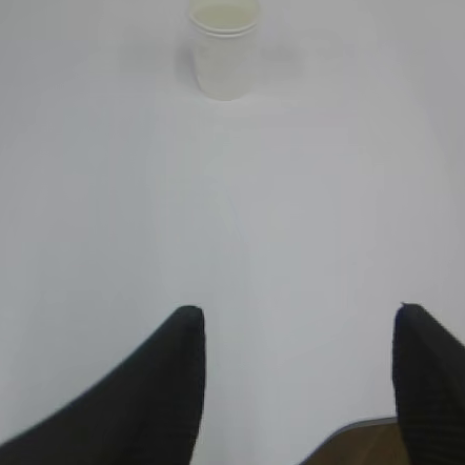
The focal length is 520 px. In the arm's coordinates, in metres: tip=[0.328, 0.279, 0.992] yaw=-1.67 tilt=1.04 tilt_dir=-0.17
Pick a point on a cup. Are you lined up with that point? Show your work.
Cup: pixel (225, 40)
Spot straight below the gripper: below the picture
Offset right in the picture: about -0.043 m
Offset up in the picture: about 0.338 m
Picture right, in the arm's axes = (cos(yaw), sin(yaw)) = (cos(-1.67), sin(-1.67)) = (-0.099, -0.995)
Picture up, in the arm's axes = (-sin(yaw), cos(yaw)) = (0.995, -0.099)
Move = offset right * picture right + offset up * picture up = -0.043 * (-0.099, -0.995) + 0.338 * (0.995, -0.099) = (0.341, 0.009) m
New position = tip + move = (0.328, 0.279) + (0.341, 0.009) = (0.669, 0.288) m
Distance to move = sqrt(0.341^2 + 0.009^2) = 0.341 m
Lined up (within 0.02 m)? 0.341 >= 0.02, so no
